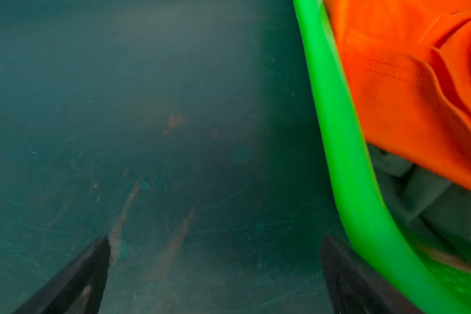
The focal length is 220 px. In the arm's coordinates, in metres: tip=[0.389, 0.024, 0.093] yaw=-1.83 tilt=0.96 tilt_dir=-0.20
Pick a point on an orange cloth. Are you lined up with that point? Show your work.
Orange cloth: at (410, 81)
Where the gripper would land if lowered straight down: (217, 251)
Gap right in the image ≈ 0.121 m
Gap up in the image ≈ 0.083 m
Image right, in the arm's axes = (cos(yaw), sin(yaw)) = (cos(-1.83), sin(-1.83)) = (-0.256, -0.967)
Image up, in the arm's axes = (-sin(yaw), cos(yaw)) = (0.967, -0.256)
Move = gap right × image right + gap up × image up = 0.121 × (-0.256, -0.967) + 0.083 × (0.967, -0.256) = (0.049, -0.138) m
Target = tip + move = (0.389, 0.024) + (0.049, -0.138) = (0.438, -0.114) m
Length of the move = √(0.049² + (-0.138)²) = 0.146 m
Lined up (within 0.02 m)? 0.146 ≥ 0.02, so no
